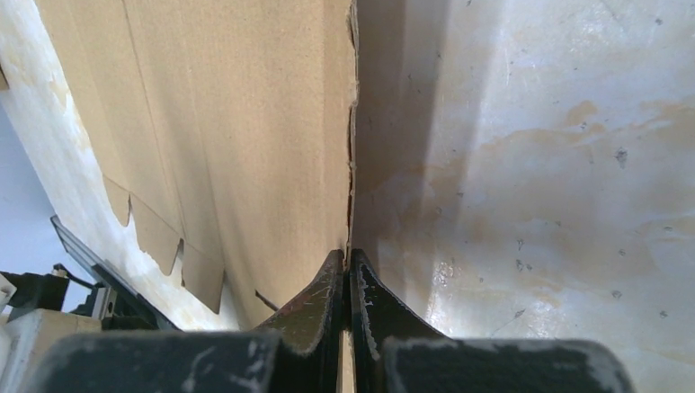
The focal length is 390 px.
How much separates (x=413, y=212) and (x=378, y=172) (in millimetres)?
19

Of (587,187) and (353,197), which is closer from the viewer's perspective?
(587,187)

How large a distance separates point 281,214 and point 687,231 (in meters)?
0.148

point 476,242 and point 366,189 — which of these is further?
point 366,189

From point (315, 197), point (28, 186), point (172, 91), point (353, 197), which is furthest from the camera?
point (28, 186)

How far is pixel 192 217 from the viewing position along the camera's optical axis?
0.862ft

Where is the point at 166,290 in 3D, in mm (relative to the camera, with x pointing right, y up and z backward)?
(-181, -95, -393)

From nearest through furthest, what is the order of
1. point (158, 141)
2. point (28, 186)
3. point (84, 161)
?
point (158, 141)
point (84, 161)
point (28, 186)

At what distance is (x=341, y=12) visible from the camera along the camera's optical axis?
12.1 cm

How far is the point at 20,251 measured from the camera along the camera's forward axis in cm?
69.2

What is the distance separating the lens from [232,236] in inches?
9.12

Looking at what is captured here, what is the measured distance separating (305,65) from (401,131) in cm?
4.4

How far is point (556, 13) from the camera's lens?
0.273ft

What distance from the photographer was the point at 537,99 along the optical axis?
0.092 meters

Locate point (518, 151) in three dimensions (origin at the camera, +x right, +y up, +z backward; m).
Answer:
(0.045, 0.012, -0.100)

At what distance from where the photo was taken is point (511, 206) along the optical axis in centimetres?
10.8

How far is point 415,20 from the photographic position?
106mm

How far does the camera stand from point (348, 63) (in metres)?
0.126

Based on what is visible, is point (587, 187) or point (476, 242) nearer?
point (587, 187)

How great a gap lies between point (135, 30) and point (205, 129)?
0.070m

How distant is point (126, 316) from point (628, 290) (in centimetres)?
54.8

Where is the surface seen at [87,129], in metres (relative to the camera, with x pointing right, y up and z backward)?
(-0.227, 0.058, -0.345)
